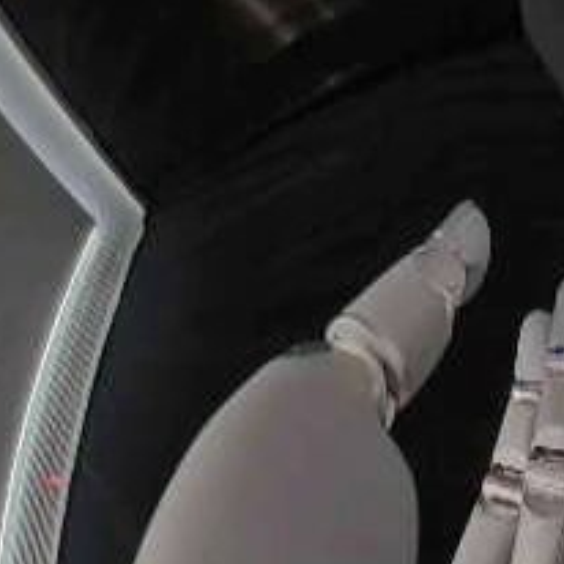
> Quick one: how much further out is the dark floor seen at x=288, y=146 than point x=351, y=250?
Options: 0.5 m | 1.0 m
0.5 m
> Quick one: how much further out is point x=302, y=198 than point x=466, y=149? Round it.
0.3 m.
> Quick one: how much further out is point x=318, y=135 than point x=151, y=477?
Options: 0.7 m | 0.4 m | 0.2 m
0.4 m
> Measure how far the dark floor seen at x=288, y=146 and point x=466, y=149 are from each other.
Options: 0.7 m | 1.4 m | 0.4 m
0.7 m
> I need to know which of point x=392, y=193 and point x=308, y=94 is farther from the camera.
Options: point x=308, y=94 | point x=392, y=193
point x=308, y=94
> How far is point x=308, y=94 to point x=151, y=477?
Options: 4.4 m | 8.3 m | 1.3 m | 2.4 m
1.3 m
